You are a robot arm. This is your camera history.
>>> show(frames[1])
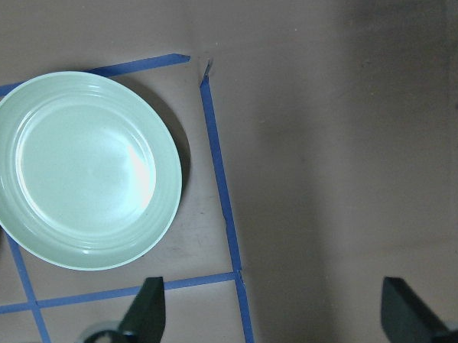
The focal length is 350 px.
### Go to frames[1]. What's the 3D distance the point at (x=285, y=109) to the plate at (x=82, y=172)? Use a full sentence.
The distance separating the point at (x=285, y=109) and the plate at (x=82, y=172) is roughly 8.5 inches.

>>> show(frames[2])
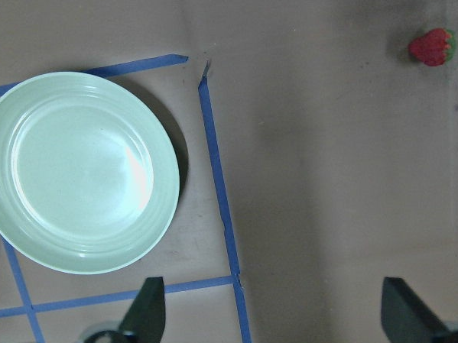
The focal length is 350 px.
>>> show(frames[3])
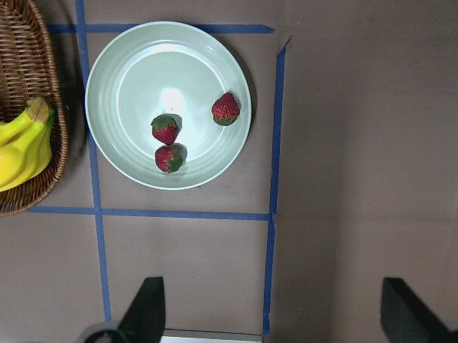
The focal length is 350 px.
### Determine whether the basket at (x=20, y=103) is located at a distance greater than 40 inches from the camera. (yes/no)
No

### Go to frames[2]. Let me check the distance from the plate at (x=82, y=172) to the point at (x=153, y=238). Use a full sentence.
Between the plate at (x=82, y=172) and the point at (x=153, y=238), the distance is 3.9 inches.

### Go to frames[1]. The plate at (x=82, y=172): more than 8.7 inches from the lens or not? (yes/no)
Yes

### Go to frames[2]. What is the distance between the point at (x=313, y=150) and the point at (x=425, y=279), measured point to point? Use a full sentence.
The distance from the point at (x=313, y=150) to the point at (x=425, y=279) is 7.5 inches.

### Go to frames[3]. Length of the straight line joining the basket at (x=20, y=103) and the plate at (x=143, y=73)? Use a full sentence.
Measured point to point, the basket at (x=20, y=103) and the plate at (x=143, y=73) are 6.4 inches apart.

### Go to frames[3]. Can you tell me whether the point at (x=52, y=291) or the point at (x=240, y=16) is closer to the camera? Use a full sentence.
For the point at (x=52, y=291) versus the point at (x=240, y=16), closer to the camera is the point at (x=240, y=16).

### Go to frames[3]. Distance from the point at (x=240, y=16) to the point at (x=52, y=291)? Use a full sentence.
The straight-line distance between the point at (x=52, y=291) and the point at (x=240, y=16) is 18.1 inches.

